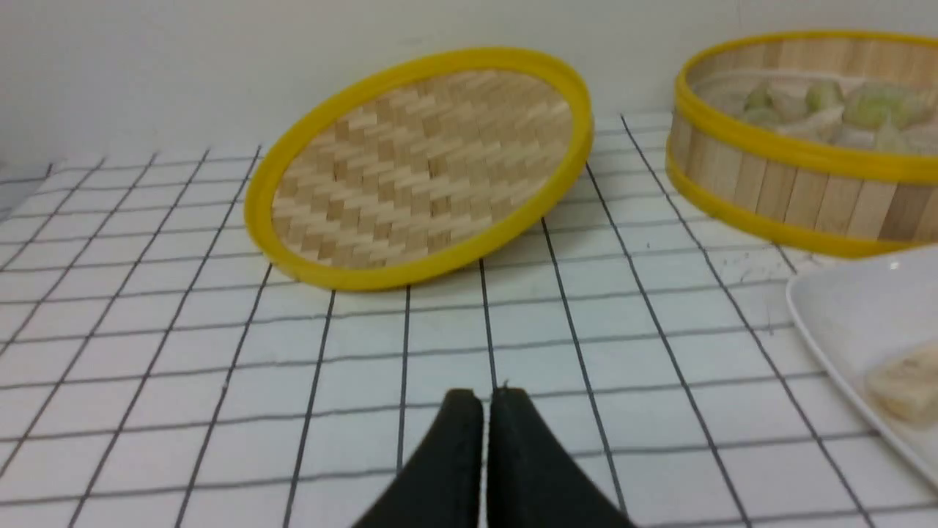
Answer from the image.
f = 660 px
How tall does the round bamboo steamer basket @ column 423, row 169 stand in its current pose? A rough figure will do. It's 8 cm tall.
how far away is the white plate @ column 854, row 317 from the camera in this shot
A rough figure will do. The white plate @ column 854, row 317 sits about 36 cm away.
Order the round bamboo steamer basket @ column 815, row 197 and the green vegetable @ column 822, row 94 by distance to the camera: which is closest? Going with the round bamboo steamer basket.
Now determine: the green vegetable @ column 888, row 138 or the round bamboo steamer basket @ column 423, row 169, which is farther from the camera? Looks like the round bamboo steamer basket.
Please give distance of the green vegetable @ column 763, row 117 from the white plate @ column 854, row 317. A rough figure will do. Just about 20 cm.
